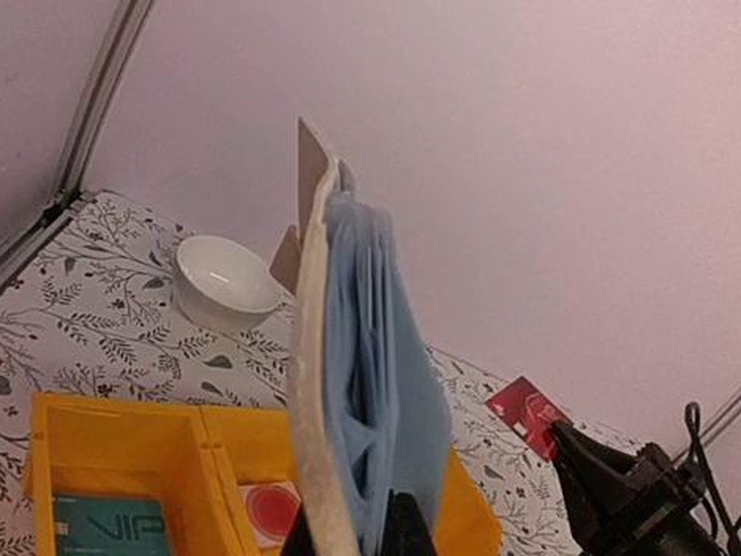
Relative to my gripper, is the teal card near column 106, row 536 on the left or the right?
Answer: For the teal card near column 106, row 536, it's left.
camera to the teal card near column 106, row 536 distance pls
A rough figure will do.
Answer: About 29 centimetres.
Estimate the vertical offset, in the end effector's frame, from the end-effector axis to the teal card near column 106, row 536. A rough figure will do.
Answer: It's 21 centimetres down in the gripper's frame.
